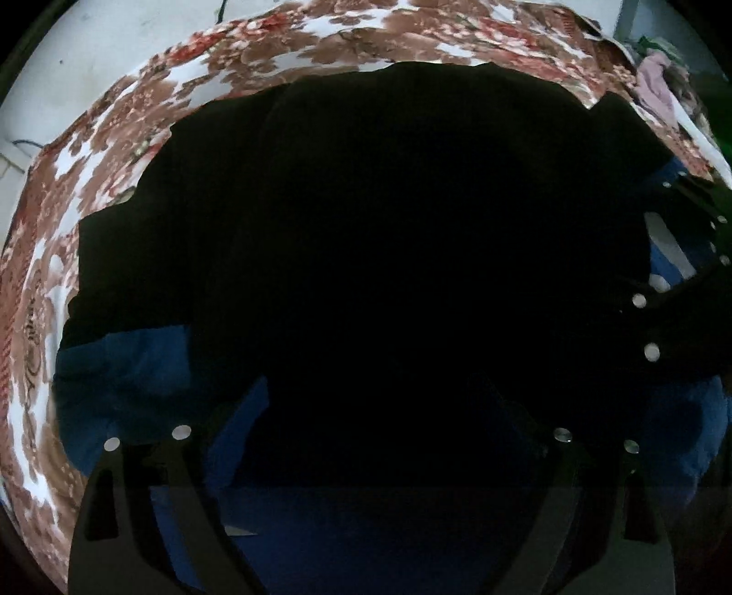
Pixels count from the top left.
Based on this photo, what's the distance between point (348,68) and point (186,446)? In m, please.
approximately 0.371 m
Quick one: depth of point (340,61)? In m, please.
approximately 0.262 m
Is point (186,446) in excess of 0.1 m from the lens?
no
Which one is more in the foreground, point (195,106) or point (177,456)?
point (177,456)
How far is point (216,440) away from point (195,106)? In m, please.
approximately 0.374 m
